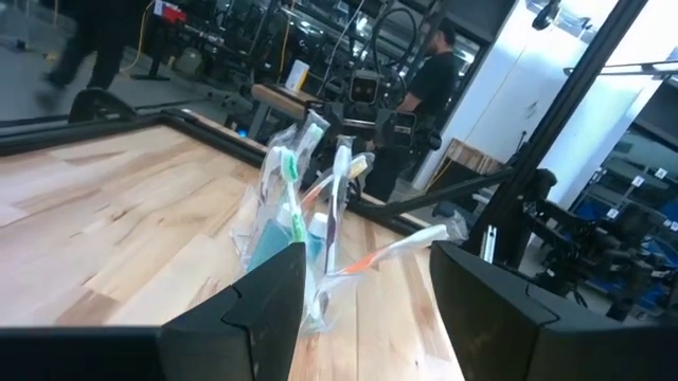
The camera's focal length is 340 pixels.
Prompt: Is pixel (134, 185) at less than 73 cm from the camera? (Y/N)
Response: Y

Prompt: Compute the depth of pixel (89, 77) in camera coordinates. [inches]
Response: about 125.6 in

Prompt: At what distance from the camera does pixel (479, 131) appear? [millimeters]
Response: about 4808 mm

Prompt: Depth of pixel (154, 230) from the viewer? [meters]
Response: about 0.393 m

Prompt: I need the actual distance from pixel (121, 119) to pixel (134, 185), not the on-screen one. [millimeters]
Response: about 207 mm

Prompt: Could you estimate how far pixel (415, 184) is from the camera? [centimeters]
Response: about 502.0 cm

